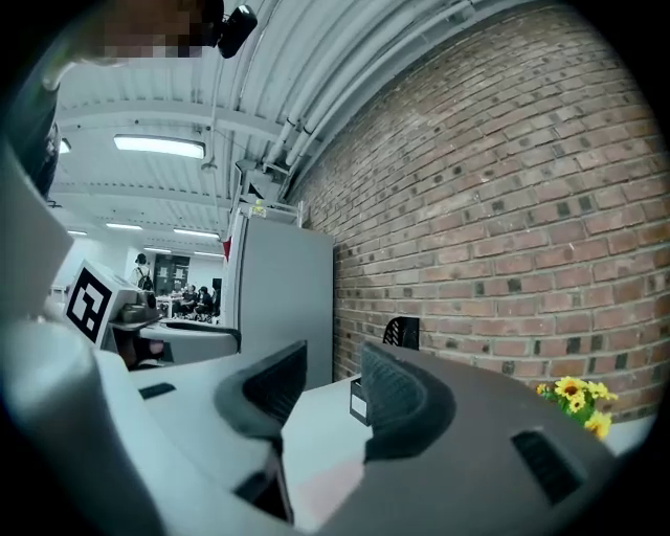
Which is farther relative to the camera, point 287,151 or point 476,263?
point 287,151

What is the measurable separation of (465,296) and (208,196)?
355.2 centimetres

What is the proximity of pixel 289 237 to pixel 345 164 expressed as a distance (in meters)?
0.691

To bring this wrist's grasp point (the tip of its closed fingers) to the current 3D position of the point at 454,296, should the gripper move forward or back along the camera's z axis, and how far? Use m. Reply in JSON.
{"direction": "forward", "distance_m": 0.327}

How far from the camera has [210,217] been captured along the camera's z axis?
2.753 meters

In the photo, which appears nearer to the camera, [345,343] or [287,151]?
[345,343]

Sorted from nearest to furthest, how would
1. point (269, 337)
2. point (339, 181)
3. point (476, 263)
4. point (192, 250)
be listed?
point (476, 263), point (269, 337), point (339, 181), point (192, 250)

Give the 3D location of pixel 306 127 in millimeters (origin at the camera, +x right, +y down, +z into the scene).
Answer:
(-225, -1160, 1063)

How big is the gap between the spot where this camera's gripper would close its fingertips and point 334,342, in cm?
94.4

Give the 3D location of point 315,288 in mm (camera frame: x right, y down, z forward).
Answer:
(-94, 120, 834)

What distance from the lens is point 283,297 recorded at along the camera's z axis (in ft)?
2.388

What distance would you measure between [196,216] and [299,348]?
400.6 cm

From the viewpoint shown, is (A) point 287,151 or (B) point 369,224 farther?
(A) point 287,151

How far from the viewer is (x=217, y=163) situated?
167.3cm

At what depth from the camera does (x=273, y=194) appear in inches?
79.57

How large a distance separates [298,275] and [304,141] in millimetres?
1250

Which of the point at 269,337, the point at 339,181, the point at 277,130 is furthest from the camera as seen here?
the point at 277,130

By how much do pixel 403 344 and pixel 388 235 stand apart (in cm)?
46.9

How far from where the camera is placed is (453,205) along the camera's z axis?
17.70 inches

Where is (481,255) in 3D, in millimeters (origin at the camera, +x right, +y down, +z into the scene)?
(445, -30, 374)

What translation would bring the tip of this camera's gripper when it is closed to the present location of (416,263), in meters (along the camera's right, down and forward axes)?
(0.324, -0.063, 0.459)

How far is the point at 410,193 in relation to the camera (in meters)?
0.596

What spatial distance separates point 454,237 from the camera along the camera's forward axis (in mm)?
448

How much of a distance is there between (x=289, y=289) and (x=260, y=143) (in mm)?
1906

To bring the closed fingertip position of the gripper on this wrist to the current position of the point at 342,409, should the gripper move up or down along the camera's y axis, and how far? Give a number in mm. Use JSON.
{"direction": "down", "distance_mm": 431}

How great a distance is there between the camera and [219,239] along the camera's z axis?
9.938ft

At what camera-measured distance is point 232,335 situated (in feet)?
0.453
